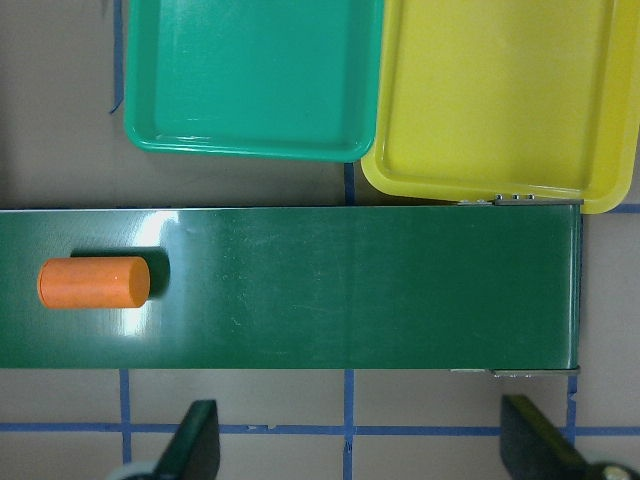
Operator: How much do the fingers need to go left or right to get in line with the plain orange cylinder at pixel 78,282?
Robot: 22 centimeters left to line up with the plain orange cylinder at pixel 78,282.
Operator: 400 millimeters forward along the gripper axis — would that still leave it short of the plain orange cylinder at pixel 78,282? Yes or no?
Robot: No.
